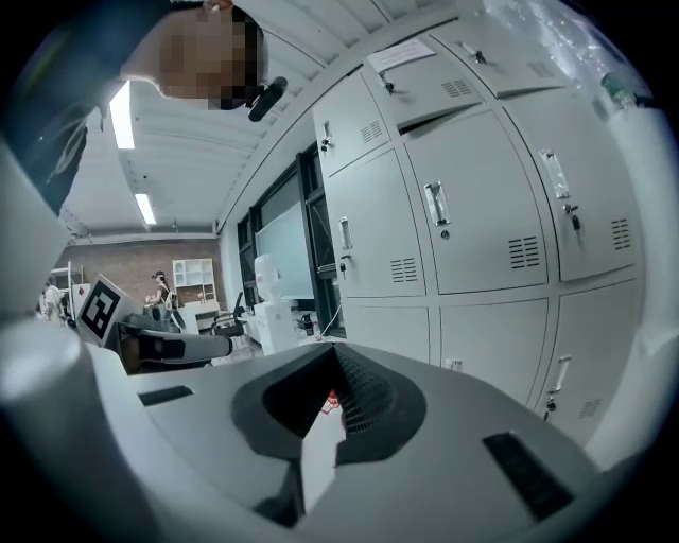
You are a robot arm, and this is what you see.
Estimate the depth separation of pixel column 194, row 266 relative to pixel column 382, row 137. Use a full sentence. Pixel column 194, row 266 is farther from the camera than pixel column 382, row 137 by 2.78 metres.
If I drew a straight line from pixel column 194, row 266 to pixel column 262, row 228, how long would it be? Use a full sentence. Taking depth into account, pixel column 194, row 266 and pixel column 262, row 228 are 2.35 metres apart.
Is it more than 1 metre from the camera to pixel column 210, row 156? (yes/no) yes
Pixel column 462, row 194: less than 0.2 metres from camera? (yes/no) no
